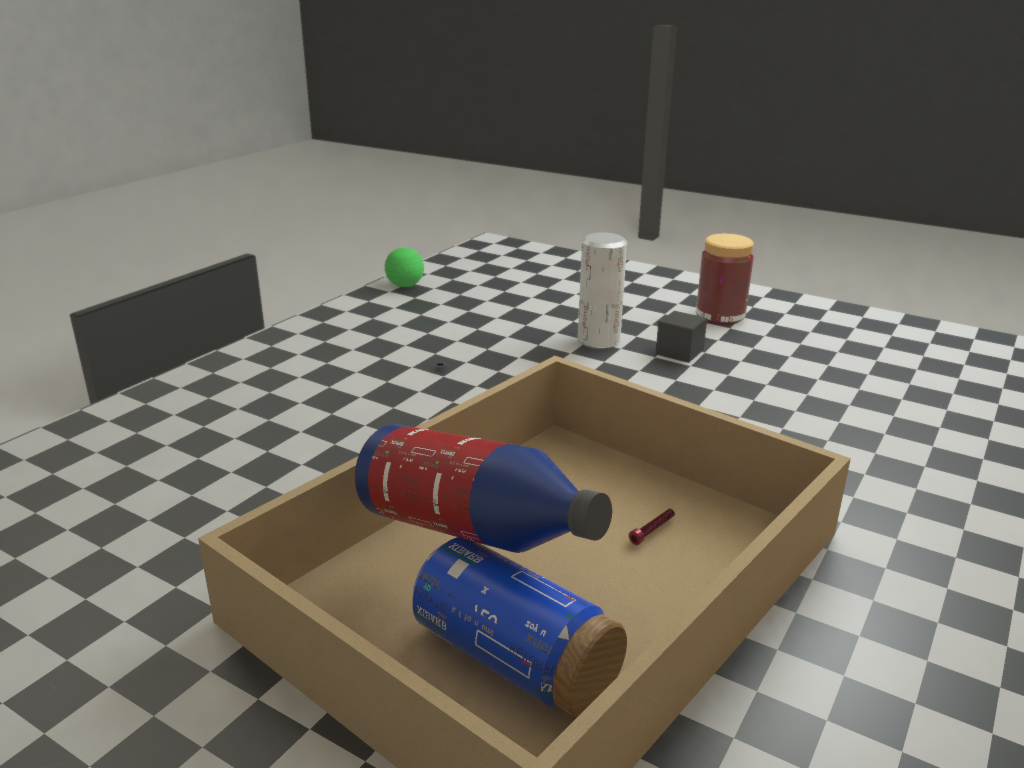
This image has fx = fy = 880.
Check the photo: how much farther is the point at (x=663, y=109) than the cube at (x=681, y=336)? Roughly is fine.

That's about 229 cm.

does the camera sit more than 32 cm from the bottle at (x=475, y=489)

yes

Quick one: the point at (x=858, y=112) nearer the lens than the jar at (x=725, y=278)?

no

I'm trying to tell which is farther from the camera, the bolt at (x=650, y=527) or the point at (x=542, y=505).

That would be the bolt at (x=650, y=527).

